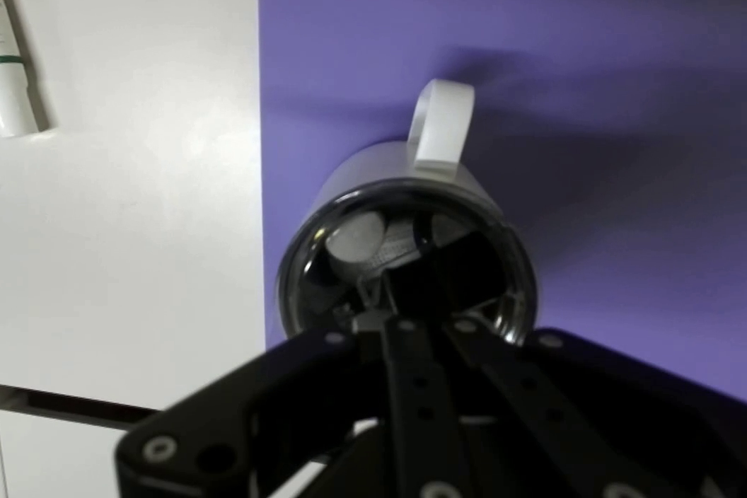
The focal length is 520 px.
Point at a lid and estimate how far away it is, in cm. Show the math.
Position in the image: (407, 249)
Opposite edges: (284, 255), (530, 262)
Span in the image = sqrt((530 - 284)^2 + (262 - 255)^2) = 246 px
Actual span ≈ 7.6 cm
Distance = focal length * actual span / span in the image = 520 * 7.6 / 246 = 16.1 cm
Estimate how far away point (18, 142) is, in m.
0.281
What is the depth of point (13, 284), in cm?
31.1
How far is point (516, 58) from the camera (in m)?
0.230
